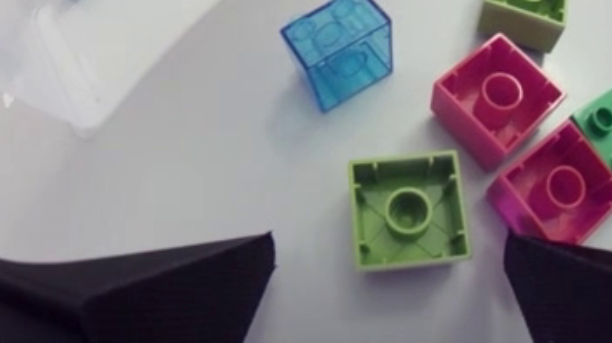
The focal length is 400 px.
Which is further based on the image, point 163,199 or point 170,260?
point 163,199

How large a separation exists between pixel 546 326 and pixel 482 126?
6.0 centimetres

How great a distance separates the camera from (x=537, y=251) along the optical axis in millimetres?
80

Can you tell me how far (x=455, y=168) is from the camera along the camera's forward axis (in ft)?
0.346

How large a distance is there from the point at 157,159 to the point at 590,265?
150 mm

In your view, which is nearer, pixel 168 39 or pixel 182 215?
pixel 182 215

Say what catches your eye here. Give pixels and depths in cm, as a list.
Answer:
- lime brick [408,211]: 11.1 cm

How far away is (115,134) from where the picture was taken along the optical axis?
0.164 meters

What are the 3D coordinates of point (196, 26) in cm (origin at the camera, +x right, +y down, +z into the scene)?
(-5.3, -6.5, 17.1)

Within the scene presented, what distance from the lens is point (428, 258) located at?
10.4 centimetres

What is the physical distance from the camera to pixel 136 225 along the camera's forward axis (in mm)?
148

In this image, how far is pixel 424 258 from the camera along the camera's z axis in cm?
10.4

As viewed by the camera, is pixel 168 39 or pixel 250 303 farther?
pixel 168 39

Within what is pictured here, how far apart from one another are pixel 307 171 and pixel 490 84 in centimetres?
6.9

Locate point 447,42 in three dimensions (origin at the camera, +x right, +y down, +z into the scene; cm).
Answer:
(5.4, -5.1, 14.2)

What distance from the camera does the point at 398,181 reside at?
0.378ft

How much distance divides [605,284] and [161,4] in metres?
0.210

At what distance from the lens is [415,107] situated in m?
0.137
